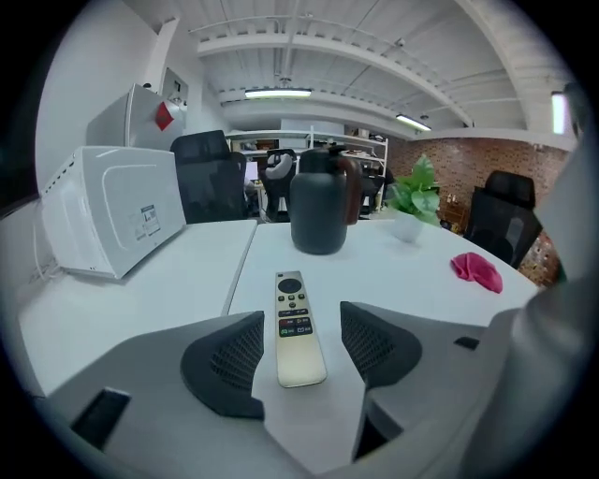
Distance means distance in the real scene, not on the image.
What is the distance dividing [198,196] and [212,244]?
1.909ft

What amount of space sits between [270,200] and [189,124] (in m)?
1.41

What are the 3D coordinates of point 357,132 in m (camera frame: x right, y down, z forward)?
(1.308, -2.414, 2.703)

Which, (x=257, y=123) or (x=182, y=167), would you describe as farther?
(x=257, y=123)

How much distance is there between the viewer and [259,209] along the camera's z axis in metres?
2.52

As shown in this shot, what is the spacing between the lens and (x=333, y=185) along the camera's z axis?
246 mm

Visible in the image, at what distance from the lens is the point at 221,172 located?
2.320 feet

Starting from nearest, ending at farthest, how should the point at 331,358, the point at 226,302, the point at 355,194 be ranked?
the point at 331,358 < the point at 226,302 < the point at 355,194

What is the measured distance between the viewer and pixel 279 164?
1309 mm

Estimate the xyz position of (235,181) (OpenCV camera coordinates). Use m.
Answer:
(-0.377, -0.312, 0.733)

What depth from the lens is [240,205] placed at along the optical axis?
30.17 inches

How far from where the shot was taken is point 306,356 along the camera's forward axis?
10.7 centimetres

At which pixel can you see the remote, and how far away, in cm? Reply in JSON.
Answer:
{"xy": [298, 327], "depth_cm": 13.6}

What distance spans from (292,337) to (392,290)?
183 millimetres

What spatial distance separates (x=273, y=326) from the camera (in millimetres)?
156

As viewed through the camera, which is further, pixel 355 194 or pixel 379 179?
pixel 379 179

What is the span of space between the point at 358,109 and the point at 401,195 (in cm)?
413.7

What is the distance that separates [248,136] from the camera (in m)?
2.54

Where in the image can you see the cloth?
(476,269)
